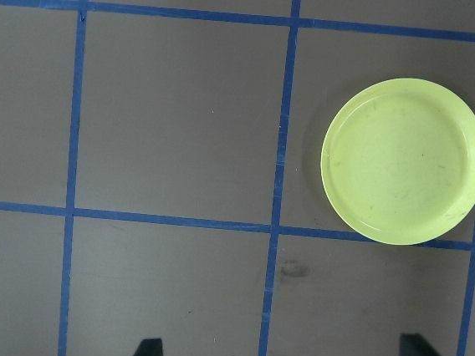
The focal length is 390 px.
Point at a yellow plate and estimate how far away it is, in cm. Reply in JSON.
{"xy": [404, 162], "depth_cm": 44.5}
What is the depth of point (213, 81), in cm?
44.4
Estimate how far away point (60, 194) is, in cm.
45.7
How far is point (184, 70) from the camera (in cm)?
44.4
